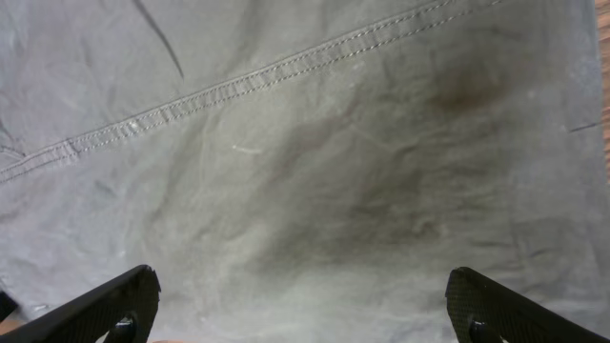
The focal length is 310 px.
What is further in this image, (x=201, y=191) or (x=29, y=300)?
(x=29, y=300)

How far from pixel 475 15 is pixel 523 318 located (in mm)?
125

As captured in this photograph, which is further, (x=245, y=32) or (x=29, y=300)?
(x=29, y=300)

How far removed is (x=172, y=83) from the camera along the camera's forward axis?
0.197 meters

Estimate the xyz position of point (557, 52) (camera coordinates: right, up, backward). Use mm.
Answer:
(108, 50, -130)

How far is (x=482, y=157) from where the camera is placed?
0.154 meters

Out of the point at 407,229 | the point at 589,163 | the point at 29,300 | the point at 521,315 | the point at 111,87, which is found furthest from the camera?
the point at 29,300

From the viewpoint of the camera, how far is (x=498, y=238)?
0.166m

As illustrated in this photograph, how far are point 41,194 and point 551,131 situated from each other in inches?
15.00

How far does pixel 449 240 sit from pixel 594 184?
7.0 cm

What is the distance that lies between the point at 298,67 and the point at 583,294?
0.194 metres

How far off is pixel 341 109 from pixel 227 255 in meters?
0.144

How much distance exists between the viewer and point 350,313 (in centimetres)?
21.9

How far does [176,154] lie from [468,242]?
0.634 ft

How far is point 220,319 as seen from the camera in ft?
0.876

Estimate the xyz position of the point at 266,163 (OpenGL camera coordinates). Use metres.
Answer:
(-0.023, 0.004, -0.195)

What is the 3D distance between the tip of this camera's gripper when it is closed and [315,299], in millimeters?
143

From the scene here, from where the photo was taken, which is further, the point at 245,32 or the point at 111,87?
the point at 111,87

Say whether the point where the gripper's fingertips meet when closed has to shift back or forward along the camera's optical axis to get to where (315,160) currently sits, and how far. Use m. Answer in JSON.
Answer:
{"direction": "forward", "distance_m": 0.089}

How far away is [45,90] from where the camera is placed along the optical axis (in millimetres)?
236

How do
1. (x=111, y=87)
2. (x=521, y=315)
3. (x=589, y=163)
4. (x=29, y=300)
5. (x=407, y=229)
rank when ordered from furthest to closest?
1. (x=29, y=300)
2. (x=111, y=87)
3. (x=407, y=229)
4. (x=589, y=163)
5. (x=521, y=315)

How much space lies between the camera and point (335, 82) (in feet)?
0.537

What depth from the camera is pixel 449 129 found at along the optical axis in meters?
0.154

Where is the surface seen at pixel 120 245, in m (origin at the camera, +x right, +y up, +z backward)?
(-0.158, -0.065, -0.267)

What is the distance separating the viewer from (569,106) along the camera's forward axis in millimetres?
135

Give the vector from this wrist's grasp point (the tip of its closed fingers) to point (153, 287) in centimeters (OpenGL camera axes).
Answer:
(-4.6, -0.1, 0.0)

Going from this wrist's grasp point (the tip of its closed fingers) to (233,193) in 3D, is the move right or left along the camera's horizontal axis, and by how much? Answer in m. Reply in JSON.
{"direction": "left", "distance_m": 0.047}
